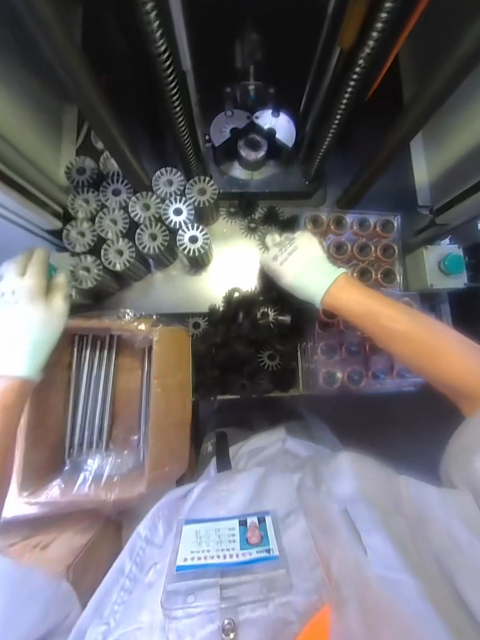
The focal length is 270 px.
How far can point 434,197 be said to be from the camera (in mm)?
497

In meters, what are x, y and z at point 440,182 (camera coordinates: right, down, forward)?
(0.387, -0.267, 0.485)

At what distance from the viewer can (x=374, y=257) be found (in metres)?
0.471

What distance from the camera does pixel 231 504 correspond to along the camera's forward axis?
31.7 centimetres

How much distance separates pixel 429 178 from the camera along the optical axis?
0.517 meters

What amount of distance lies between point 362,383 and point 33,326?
487 millimetres

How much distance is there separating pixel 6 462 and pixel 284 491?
12.17 inches

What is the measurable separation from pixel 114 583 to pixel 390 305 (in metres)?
0.417

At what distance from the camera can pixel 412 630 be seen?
0.178m

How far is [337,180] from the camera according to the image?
0.552 m

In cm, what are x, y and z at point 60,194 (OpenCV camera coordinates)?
(-28.5, -20.4, 43.6)

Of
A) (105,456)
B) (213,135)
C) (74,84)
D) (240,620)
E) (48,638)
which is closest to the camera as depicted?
(240,620)

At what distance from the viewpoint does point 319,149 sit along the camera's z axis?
0.420 metres

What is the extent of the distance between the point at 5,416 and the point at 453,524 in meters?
0.438

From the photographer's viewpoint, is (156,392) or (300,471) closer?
(300,471)

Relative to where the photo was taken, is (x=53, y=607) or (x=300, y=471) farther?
(x=300, y=471)

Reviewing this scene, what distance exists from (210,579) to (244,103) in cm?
65.1

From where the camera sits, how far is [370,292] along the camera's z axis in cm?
35.0

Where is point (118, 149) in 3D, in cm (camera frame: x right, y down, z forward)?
(-16.1, -22.9, 35.5)

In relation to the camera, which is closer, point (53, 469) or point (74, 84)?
point (74, 84)

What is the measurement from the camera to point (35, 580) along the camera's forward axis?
260mm

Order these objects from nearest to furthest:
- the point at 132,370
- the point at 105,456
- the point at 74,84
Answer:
the point at 74,84
the point at 105,456
the point at 132,370

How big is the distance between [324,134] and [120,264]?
0.380 m
